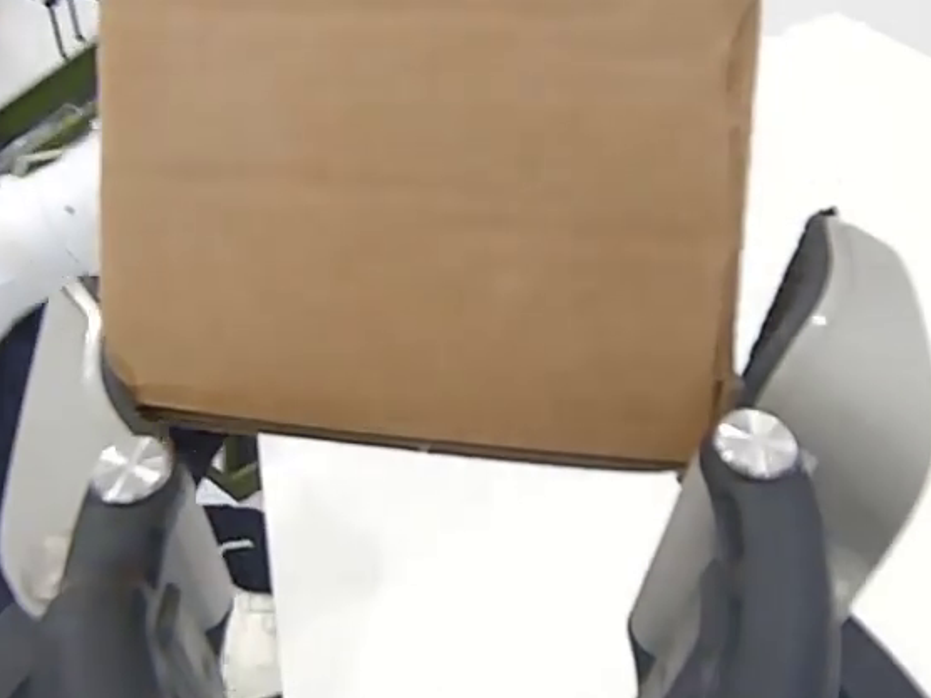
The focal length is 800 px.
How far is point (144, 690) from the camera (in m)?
0.066
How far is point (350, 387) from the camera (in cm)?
9.8
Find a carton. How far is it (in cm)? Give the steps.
Pixel: (426, 109)
Edges: (103, 91), (753, 105)
Span in pixels = √((753 − 103)² + (105 − 91)²) = 650 px
True span ≈ 7.8 cm
Depth = focal length × true span ÷ span in pixels = 800 × 7.8 ÷ 650 = 9.6 cm
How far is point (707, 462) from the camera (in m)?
0.083
